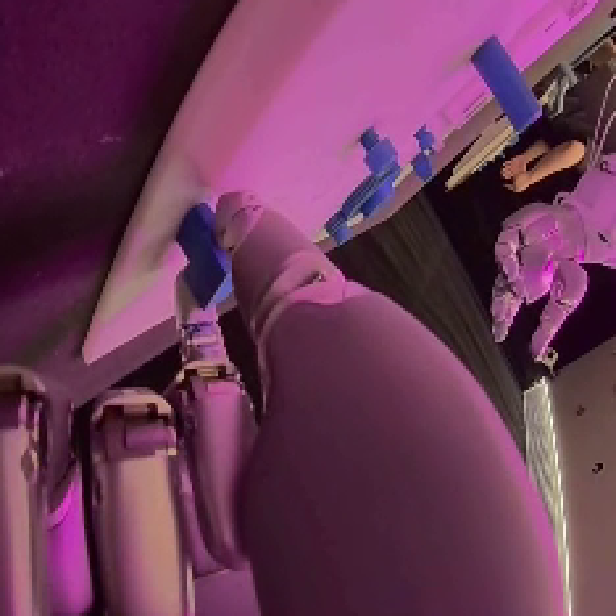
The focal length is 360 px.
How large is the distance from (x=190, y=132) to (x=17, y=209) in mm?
48

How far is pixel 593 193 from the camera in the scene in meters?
0.333

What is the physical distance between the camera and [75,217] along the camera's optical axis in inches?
3.54

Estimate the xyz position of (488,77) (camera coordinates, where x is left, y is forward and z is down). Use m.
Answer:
(-0.086, 0.146, -0.089)

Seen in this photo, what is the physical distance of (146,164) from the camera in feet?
0.321

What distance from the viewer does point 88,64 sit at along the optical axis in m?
0.057

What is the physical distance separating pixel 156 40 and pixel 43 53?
0.083ft

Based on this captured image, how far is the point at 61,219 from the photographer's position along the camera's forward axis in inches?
3.38

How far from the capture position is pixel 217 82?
0.082 metres

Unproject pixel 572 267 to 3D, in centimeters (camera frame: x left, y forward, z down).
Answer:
(-29.9, 34.0, -4.4)

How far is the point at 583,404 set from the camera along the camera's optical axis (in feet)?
6.922

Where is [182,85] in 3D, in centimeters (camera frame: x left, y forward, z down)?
(3.2, 8.4, -4.8)

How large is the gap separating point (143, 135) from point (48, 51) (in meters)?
0.039

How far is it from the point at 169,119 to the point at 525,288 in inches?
14.97

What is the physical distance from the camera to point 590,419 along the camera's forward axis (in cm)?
192.9

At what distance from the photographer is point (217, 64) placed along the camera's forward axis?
3.14 inches
